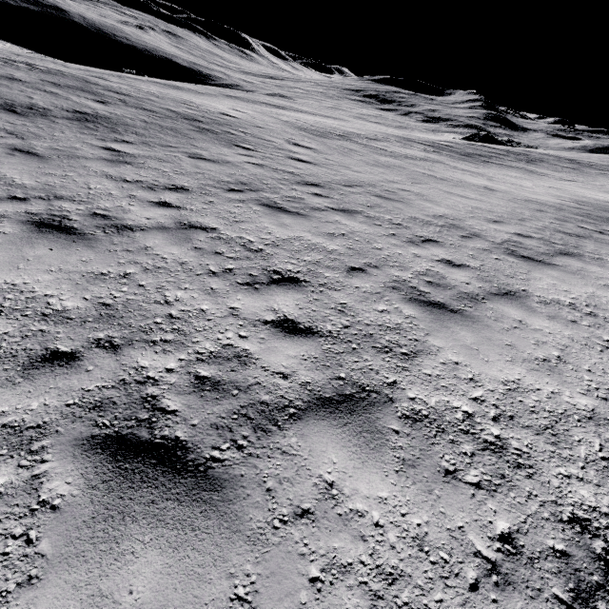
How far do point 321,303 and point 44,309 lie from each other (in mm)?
3152

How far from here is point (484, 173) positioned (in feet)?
61.2

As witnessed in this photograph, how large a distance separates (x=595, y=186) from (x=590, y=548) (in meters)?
29.9

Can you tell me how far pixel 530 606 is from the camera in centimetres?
191

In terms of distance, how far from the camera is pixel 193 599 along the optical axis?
67.1 inches

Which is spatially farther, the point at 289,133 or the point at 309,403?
the point at 289,133

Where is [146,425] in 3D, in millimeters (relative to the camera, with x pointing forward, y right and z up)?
(2439, -1269, -972)

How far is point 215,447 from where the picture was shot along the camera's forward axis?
2.40 metres

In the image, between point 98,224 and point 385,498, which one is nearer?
point 385,498

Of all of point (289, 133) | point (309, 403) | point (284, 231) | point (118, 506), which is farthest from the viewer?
point (289, 133)

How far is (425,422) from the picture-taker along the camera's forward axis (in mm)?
2902

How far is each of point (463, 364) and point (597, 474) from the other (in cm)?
141

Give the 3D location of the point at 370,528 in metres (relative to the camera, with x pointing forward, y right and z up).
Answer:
(2.12, 0.46, -1.56)

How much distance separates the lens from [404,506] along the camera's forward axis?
227cm

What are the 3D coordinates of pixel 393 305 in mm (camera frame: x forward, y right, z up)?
(4496, 1314, -21)

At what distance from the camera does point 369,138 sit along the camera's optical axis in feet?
70.8

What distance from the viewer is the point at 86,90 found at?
13.4 meters

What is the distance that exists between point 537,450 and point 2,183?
28.6 ft

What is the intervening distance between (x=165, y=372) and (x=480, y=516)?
112 inches

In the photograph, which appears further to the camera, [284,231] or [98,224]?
[284,231]

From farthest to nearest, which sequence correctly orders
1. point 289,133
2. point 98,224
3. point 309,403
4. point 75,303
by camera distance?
point 289,133
point 98,224
point 75,303
point 309,403

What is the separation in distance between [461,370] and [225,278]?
3.27 metres

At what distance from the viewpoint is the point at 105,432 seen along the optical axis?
234 centimetres
